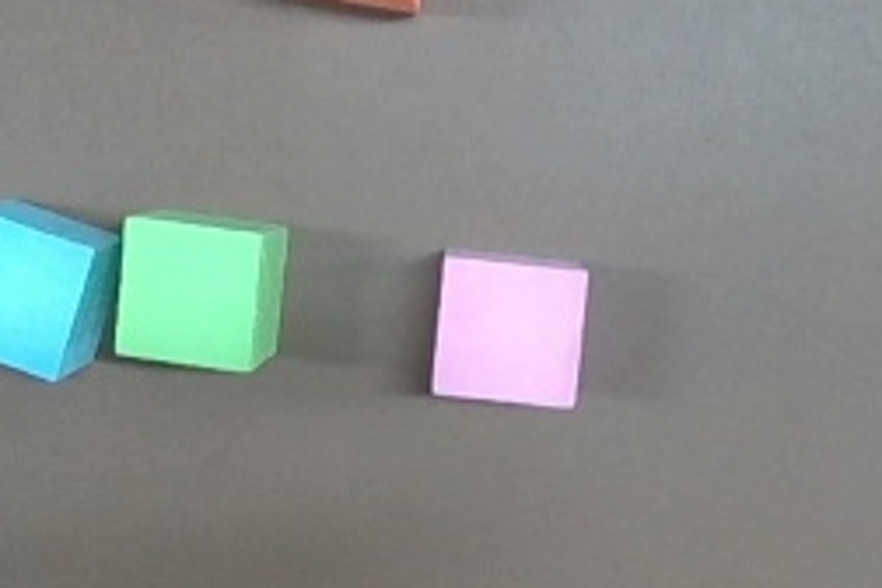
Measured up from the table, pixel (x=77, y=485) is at 0 millimeters.
